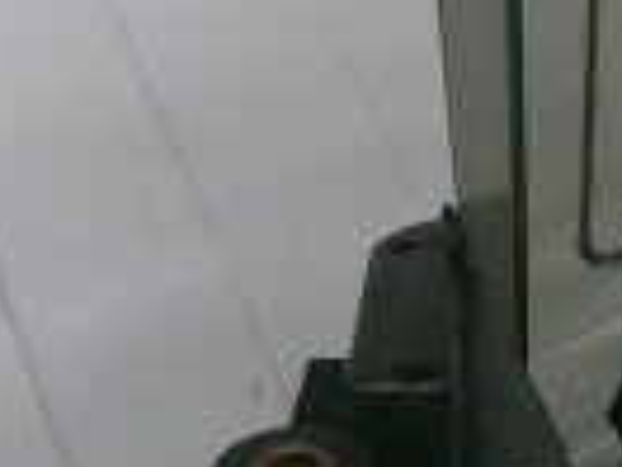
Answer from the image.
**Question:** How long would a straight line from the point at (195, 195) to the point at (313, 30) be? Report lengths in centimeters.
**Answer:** Approximately 3.4 cm.

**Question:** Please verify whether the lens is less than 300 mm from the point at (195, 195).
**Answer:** Yes.

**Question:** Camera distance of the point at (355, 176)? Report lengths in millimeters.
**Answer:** Approximately 158 mm.

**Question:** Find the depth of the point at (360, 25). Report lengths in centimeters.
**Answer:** Approximately 16.9 cm.

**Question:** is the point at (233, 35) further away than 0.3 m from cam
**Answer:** No.

